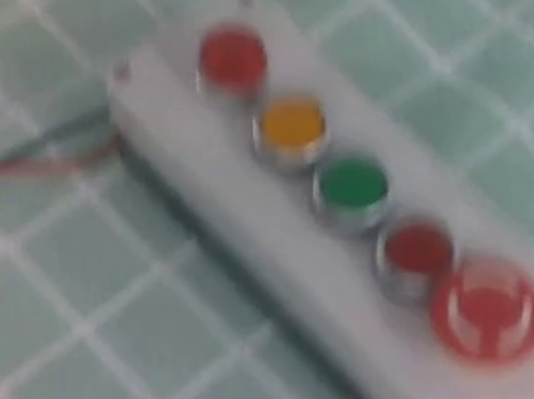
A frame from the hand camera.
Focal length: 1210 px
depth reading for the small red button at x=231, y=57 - 0.477 m.
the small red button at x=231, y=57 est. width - 0.026 m.
